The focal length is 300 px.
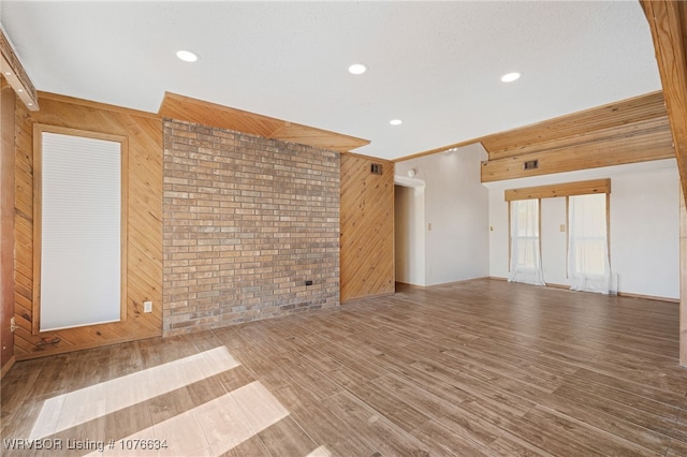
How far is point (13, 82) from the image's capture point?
2287 millimetres

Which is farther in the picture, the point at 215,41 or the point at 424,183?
the point at 424,183

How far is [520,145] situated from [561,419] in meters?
6.36

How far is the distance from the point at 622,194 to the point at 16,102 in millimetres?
9144

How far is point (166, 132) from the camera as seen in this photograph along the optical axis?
354 cm

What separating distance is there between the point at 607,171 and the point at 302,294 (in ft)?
20.3

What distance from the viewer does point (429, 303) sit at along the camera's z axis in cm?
522

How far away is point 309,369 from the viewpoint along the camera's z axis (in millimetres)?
2670

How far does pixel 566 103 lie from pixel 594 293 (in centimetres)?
479

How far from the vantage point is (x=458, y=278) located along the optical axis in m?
7.30

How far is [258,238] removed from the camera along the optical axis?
4.21m

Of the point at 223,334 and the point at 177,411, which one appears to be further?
the point at 223,334

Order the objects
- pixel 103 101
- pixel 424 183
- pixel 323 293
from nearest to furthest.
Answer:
pixel 103 101 < pixel 323 293 < pixel 424 183

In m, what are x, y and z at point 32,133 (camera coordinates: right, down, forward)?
(-3.01, -0.92, 2.90)

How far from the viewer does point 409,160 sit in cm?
620

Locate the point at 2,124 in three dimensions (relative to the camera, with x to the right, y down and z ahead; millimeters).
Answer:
(-2842, -864, 2494)

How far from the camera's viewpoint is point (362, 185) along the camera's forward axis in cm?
550

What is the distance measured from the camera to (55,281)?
2977 mm

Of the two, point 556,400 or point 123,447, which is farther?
point 556,400

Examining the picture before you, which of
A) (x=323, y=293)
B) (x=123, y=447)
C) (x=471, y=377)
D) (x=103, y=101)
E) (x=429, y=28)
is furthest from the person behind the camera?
(x=323, y=293)

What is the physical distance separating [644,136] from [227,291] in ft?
23.3

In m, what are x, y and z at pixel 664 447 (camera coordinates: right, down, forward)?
(1.81, 1.23, 1.68)

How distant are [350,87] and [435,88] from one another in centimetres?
81
